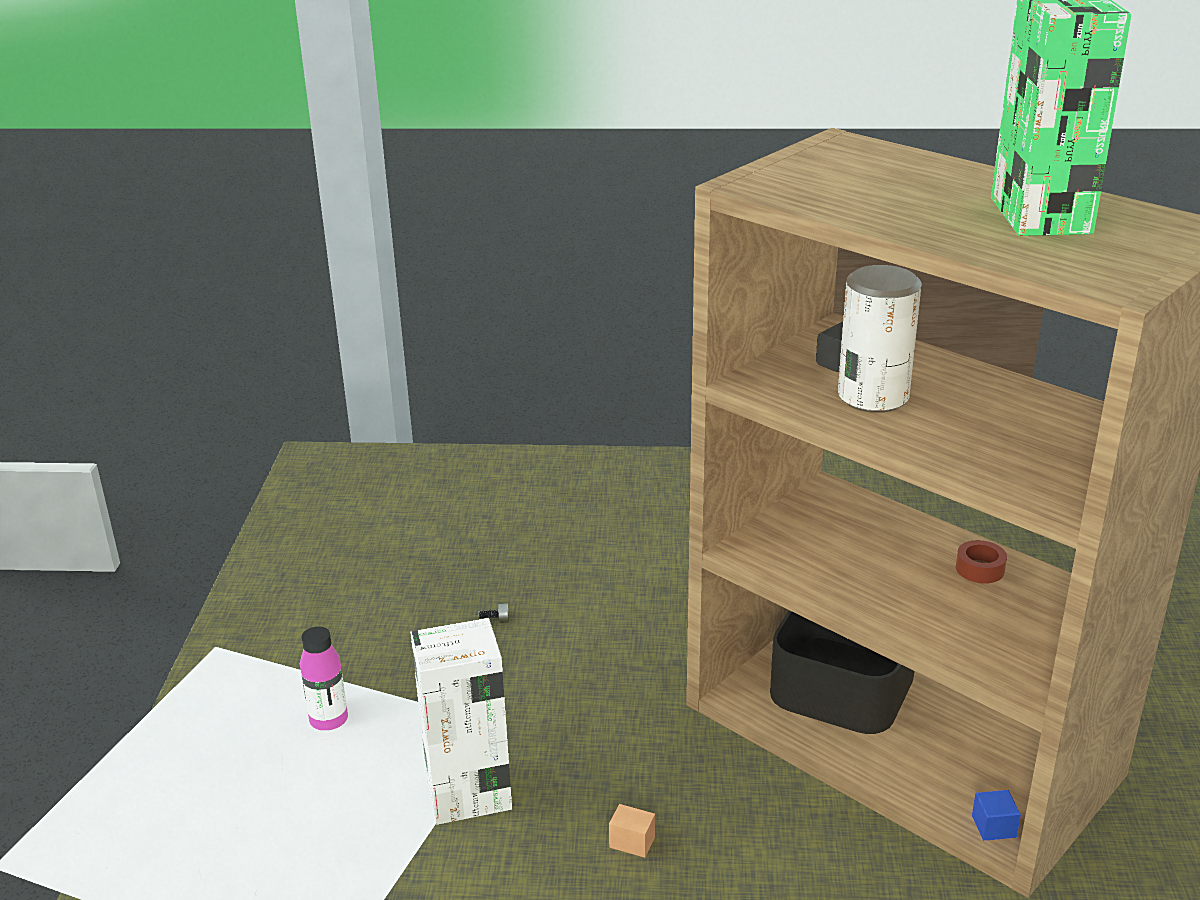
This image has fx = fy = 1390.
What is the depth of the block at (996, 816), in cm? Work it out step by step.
Actual span ≈ 4.5 cm
Edges: (994, 791), (998, 838)
Apparent span = sqrt((998 - 994)^2 + (838 - 791)^2) = 47 px
Distance = focal length * actual span / apparent span = 1390 * 4.5 / 47 = 133.1 cm
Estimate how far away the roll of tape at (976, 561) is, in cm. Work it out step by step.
Actual span ≈ 4.9 cm
Edges: (956, 561), (1006, 561)
Apparent span = 1006 - 956 = 50 px
Distance = focal length * actual span / apparent span = 1390 * 4.9 / 50 = 136.2 cm
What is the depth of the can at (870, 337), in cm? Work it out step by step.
Actual span ≈ 6.5 cm
Edges: (842, 335), (914, 342)
Apparent span = sqrt((914 - 842)^2 + (342 - 335)^2) = 72 px
Distance = focal length * actual span / apparent span = 1390 * 6.5 / 72 = 125.5 cm
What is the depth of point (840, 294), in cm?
289.5
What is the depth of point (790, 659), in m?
1.478
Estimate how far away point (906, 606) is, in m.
1.350
